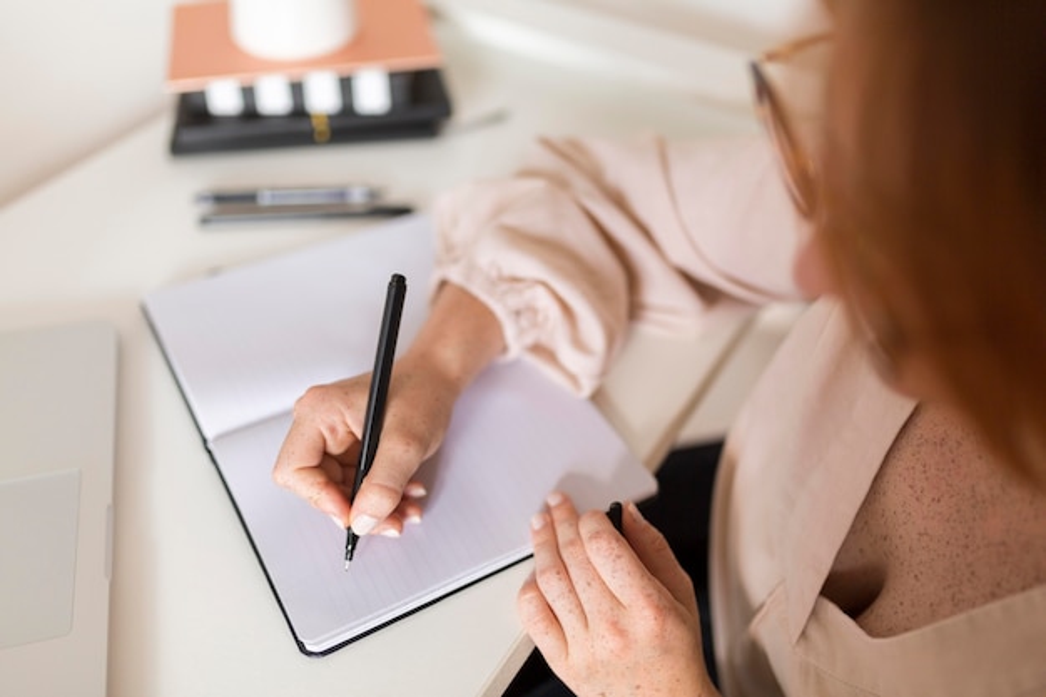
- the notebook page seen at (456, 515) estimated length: 19 cm.
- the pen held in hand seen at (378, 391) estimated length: 15 cm.
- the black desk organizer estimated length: 18 cm.
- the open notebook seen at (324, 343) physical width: 24 cm.
